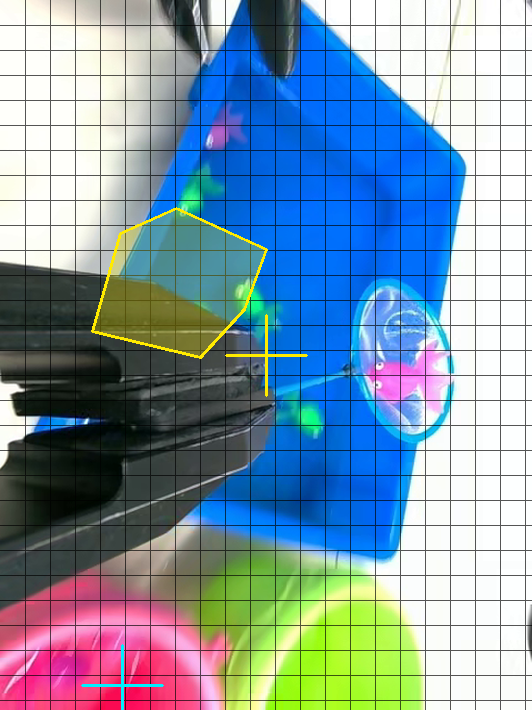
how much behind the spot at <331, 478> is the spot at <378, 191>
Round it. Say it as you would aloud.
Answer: six centimetres
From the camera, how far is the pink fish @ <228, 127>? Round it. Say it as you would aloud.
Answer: twenty-eight centimetres
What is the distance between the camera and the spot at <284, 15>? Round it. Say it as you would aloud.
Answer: nineteen centimetres
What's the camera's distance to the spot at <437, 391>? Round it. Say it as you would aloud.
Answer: twenty-one centimetres
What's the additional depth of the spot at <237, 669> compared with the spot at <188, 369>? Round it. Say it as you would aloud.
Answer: thirteen centimetres
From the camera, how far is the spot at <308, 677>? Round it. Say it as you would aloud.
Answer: twenty-five centimetres
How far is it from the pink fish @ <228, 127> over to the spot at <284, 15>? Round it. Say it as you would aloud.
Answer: nine centimetres
